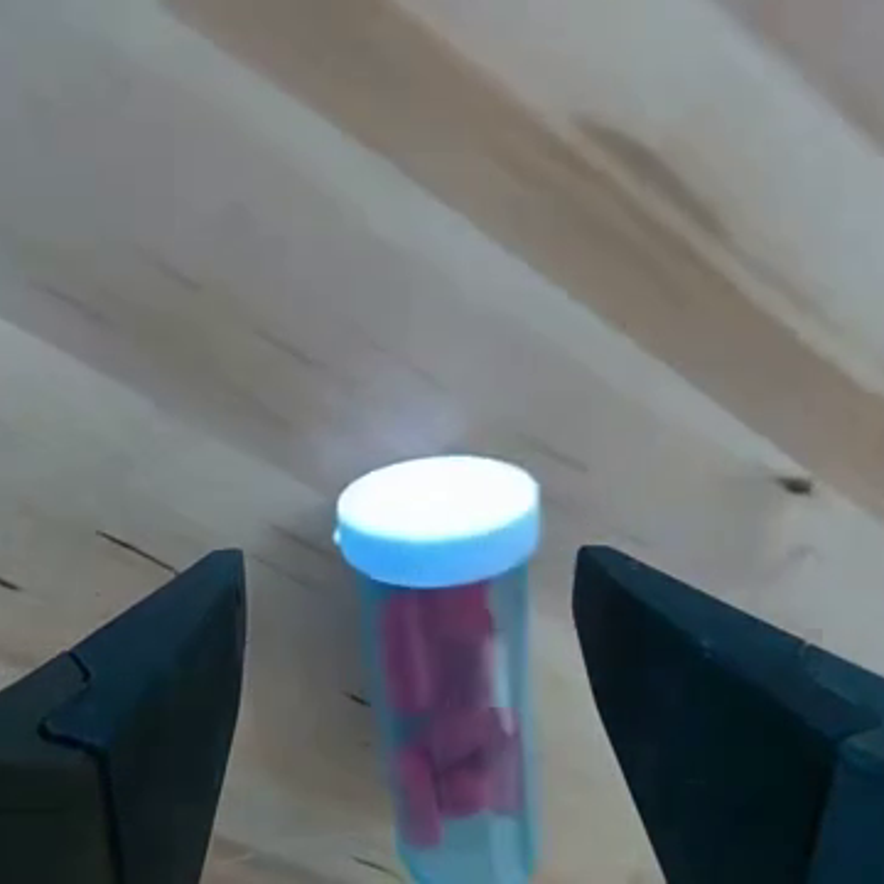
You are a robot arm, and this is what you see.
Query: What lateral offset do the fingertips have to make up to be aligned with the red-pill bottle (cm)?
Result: Approximately 0.2 cm right.
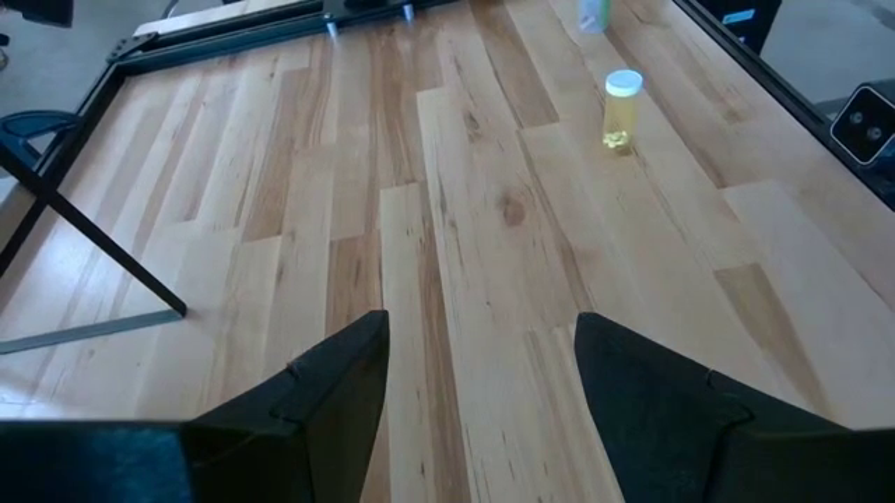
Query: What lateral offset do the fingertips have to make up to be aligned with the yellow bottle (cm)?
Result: Approximately 12.3 cm right.
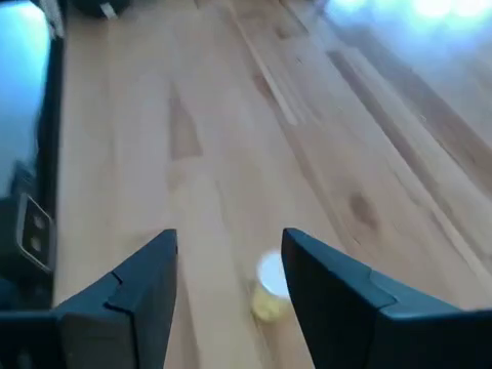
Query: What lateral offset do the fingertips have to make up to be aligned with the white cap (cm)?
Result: Approximately 2.6 cm right.
